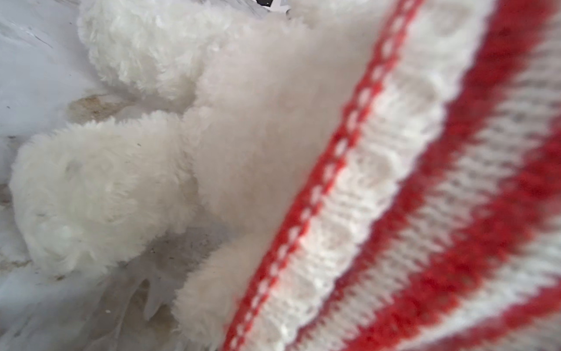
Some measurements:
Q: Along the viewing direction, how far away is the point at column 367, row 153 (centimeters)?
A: 5.4 centimeters
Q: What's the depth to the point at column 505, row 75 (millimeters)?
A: 52 millimeters
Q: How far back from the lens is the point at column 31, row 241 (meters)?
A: 0.111 meters
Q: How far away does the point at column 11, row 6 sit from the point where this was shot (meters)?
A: 0.191 meters
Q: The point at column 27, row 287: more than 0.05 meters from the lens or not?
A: yes
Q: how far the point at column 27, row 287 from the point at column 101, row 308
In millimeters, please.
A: 34 millimeters
